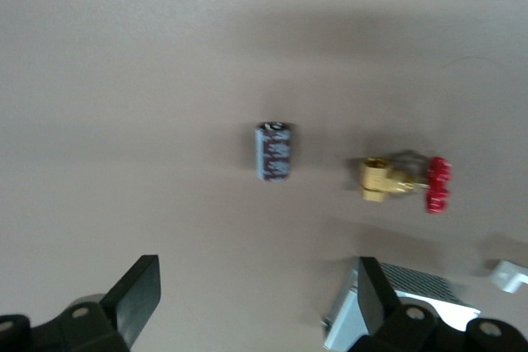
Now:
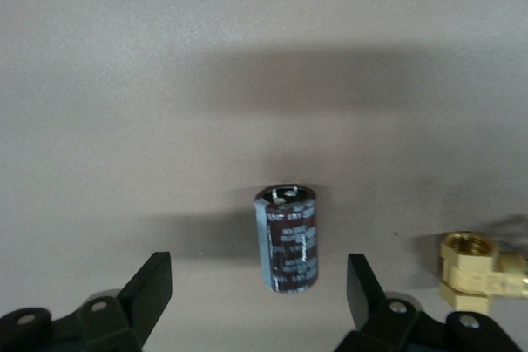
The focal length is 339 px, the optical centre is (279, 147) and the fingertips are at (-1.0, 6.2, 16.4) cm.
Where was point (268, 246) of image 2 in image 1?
[261, 154]
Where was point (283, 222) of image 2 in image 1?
[270, 140]
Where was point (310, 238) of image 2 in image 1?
[286, 151]
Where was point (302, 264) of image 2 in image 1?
[280, 165]
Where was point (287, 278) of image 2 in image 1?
[270, 172]
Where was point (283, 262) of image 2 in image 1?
[268, 162]
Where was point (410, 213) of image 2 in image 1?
[347, 144]
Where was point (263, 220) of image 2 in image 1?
[259, 139]
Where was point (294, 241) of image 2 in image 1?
[276, 151]
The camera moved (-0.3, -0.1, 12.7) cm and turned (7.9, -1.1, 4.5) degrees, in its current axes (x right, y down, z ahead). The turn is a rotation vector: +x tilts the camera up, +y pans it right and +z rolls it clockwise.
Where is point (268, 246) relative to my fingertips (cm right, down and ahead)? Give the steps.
In image 1: (261, 154)
Lens distortion: small
With the camera's turn undone = (261, 154) rotated by (-7.9, 1.1, -4.5) degrees = (270, 202)
Shift in y = 202 - 246 = -44 px
Pixels from centre = 202 - 147 = 55 px
Depth = (focal length × move down - pixels from centre × move ahead) / shift = (339 × (-0.1) - 55 × 12.7) / (-44) = (-33.9 - 698.5) / (-44) = -732.4 / (-44) = 16.6 cm
Right of the camera = (x - centre x) × depth / focal length = (268 - 279) × 16.6 / 339 = -0.5 cm
Down from the camera = (y - centre y) × depth / focal length = (246 - 147) × 16.6 / 339 = 4.8 cm
From the fingertips = (right, down, depth) - fingertips = (-0.5, 4.8, 16.6) - (-1.0, 6.2, 16.4) = (0.5, -1.4, 0.2) cm
Is that point where the fingertips would close? maybe
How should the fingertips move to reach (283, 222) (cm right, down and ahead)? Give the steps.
In image 1: (270, 140)
Lens distortion: small
With the camera's turn undone = (270, 140) rotated by (-7.9, 1.1, -4.5) degrees = (278, 187)
Shift in y = 187 - 222 = -35 px
Pixels from centre = 187 - 147 = 40 px
Depth = (focal length × move down - pixels from centre × move ahead) / shift = (339 × (-0.1) - 40 × 12.7) / (-35) = (-33.9 - 508) / (-35) = -541.9 / (-35) = 15.5 cm
Right of the camera = (x - centre x) × depth / focal length = (283 - 279) × 15.5 / 339 = 0.2 cm
Down from the camera = (y - centre y) × depth / focal length = (222 - 147) × 15.5 / 339 = 3.4 cm
From the fingertips = (right, down, depth) - fingertips = (0.2, 3.4, 15.5) - (-1.0, 6.2, 16.4) = (1.2, -2.8, -0.9) cm
Is that point where the fingertips would close? no
